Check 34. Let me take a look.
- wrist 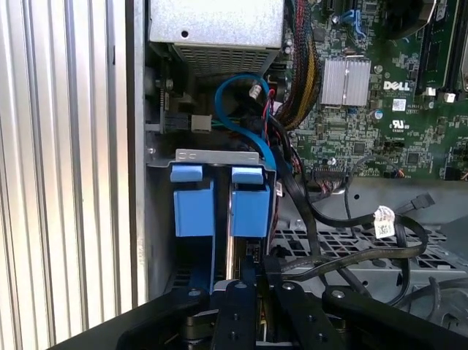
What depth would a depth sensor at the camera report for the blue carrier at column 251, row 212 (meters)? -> 0.159 m
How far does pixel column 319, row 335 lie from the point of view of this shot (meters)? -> 0.079 m
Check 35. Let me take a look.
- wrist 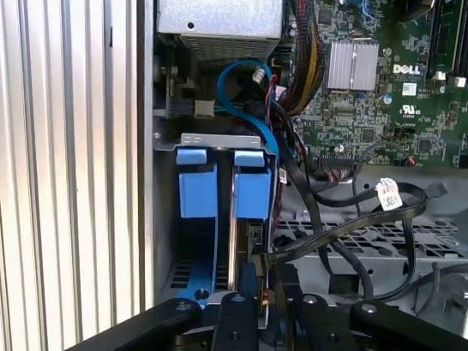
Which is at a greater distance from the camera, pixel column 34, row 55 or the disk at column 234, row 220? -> pixel column 34, row 55
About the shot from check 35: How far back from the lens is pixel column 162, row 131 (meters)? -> 0.202 m
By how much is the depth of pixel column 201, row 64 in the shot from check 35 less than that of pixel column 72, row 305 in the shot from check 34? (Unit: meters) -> 0.086 m
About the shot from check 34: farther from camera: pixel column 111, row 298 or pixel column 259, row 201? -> pixel column 111, row 298
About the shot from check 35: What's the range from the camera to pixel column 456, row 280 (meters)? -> 0.222 m
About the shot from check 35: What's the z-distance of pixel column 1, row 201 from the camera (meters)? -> 0.356 m
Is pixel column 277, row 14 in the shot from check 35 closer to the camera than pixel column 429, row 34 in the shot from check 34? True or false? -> true
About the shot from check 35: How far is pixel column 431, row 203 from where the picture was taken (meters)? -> 0.350 m
